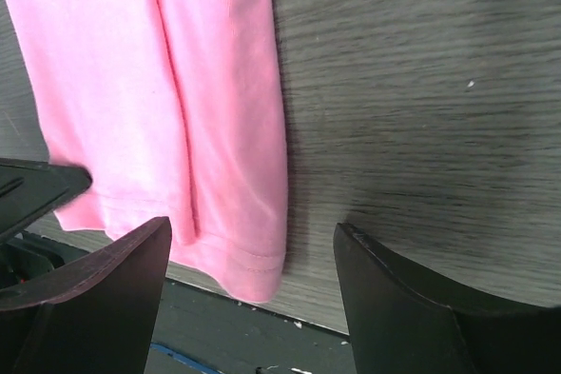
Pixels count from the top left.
If I wanted my jaws lined up with the pink cloth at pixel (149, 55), how far would I slide sideways? Tell me briefly.
About 5 cm left, I think.
How far does the hand have to reach forward to get level with the pink cloth? Tell me briefly.
7 cm in the pointing direction.
